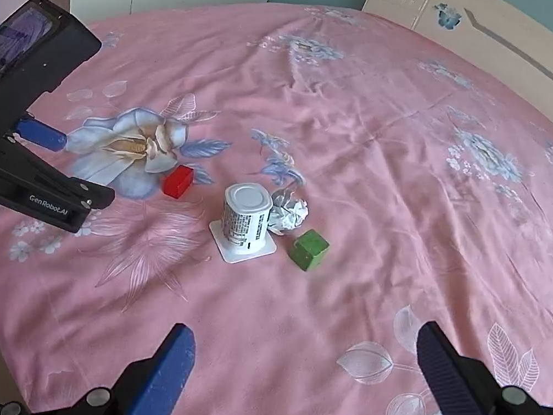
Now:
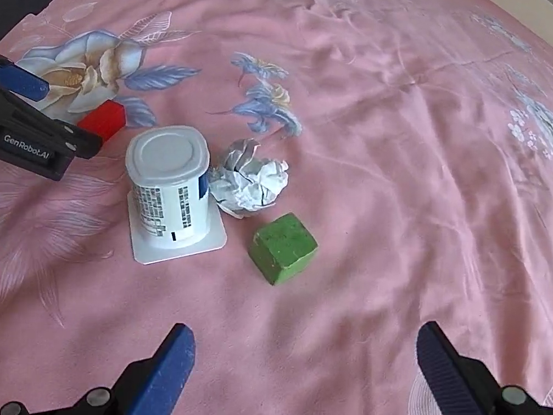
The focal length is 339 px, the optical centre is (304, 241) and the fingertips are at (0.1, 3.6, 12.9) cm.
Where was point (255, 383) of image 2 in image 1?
[307, 321]
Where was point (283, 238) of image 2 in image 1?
[311, 242]
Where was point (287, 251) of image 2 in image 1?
[314, 248]
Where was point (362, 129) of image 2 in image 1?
[342, 178]
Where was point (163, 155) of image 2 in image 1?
[248, 198]
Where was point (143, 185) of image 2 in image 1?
[242, 213]
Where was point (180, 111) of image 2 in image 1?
[226, 173]
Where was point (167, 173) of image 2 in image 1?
[253, 207]
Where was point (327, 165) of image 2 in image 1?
[324, 203]
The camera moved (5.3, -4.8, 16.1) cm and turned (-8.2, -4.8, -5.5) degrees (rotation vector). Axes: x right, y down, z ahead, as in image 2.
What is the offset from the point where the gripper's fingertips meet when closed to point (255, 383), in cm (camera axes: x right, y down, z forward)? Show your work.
Same point in image 1: (307, 321)
Lens distortion: too large to triangulate
Depth by eye ≈ 17.9 cm
Right of the camera ≈ -2.8 cm
Down from the camera ≈ 8.1 cm
Offset = (right, down, depth) − fingertips = (-2.8, 8.1, 17.9) − (0.1, 3.6, 12.9) = (-2.9, 4.5, 5.0) cm
Would the fingertips close on that exact spot? no
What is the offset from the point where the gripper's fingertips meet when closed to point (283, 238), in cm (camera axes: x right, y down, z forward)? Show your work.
Same point in image 1: (311, 242)
Lens distortion: small
Corrected for the turn = (311, 242) rotated by (8.2, 4.8, 5.5) degrees = (342, 195)
Disparity in x = 342 − 283 = 59 px
Pixels from centre = 342 − 304 = 38 px
Depth = (focal length × move right − pixels from centre × move ahead) ÷ disparity = (339 × 5.3 − 38 × 16.1) ÷ 59 = (1796.7 − 611.8) ÷ 59 = 1184.9 ÷ 59 = 20.1 cm
Right of the camera = (x − centre x) × depth ÷ focal length = (283 − 304) × 20.1 ÷ 339 = -1.2 cm
Down from the camera = (y − centre y) × depth ÷ focal length = (238 − 241) × 20.1 ÷ 339 = -0.2 cm
Offset = (right, down, depth) − fingertips = (-1.2, -0.2, 20.1) − (0.1, 3.6, 12.9) = (-1.3, -3.8, 7.2) cm
Would the fingertips close on that exact spot? no
